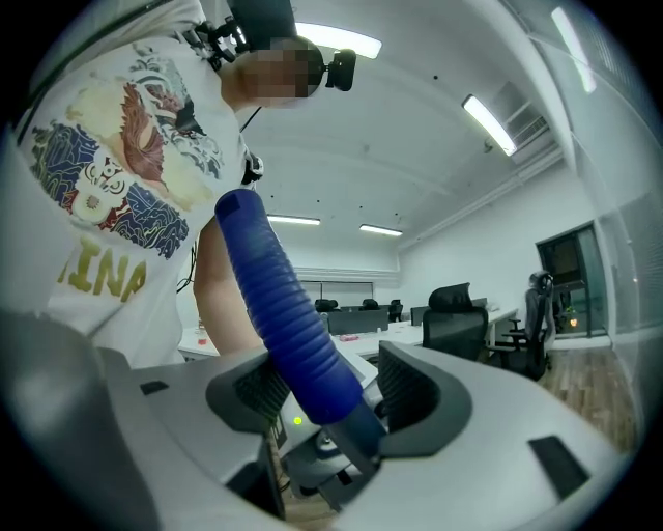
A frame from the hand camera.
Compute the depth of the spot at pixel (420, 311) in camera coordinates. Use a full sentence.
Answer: In camera coordinates, the spot at pixel (420, 311) has a depth of 1786 mm.
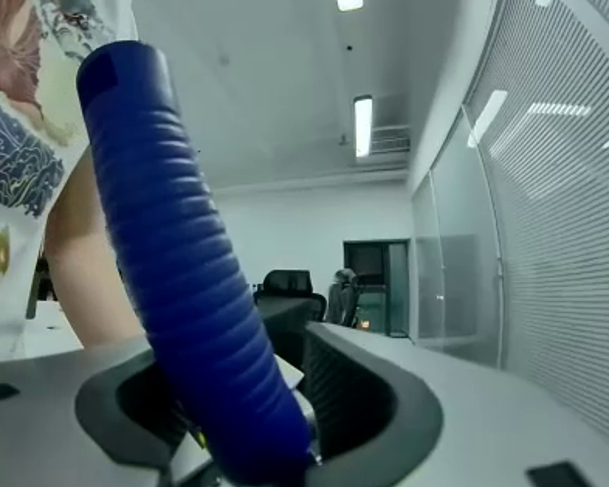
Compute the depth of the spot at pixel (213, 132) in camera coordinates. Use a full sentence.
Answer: In camera coordinates, the spot at pixel (213, 132) has a depth of 3810 mm.
